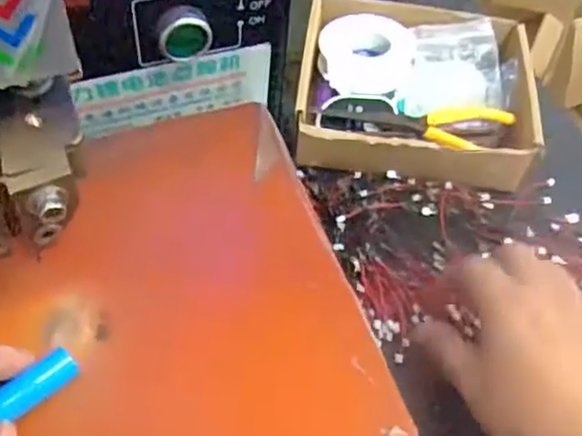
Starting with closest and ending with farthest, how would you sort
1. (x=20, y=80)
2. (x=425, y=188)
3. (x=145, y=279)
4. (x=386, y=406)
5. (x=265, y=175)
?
(x=20, y=80), (x=386, y=406), (x=145, y=279), (x=265, y=175), (x=425, y=188)

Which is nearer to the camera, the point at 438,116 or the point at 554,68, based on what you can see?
the point at 438,116

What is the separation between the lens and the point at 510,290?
14.15 inches

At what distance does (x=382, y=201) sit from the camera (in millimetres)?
484

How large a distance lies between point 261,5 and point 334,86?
0.454ft

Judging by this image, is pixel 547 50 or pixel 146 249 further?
pixel 547 50

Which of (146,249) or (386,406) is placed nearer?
(386,406)

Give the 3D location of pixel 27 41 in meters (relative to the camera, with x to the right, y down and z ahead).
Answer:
(-0.077, -0.052, 0.202)

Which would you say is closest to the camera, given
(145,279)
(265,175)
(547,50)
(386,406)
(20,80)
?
(20,80)

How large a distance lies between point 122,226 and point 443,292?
0.219 meters

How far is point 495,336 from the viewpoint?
34.8cm

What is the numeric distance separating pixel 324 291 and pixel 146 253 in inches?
3.31

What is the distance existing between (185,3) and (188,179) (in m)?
0.099

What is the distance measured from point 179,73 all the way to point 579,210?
0.301 metres

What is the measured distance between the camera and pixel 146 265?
0.316 meters

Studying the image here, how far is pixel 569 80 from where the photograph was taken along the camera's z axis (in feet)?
3.571

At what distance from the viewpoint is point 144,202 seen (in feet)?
1.091

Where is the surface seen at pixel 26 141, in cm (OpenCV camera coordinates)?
(-8.8, -2.6, 22.9)

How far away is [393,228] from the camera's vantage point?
18.61 inches

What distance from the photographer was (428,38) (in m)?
0.517

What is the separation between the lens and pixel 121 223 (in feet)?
1.067

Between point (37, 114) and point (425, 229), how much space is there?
30.5 cm

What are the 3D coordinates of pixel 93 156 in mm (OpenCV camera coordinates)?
(-99, -31, 345)
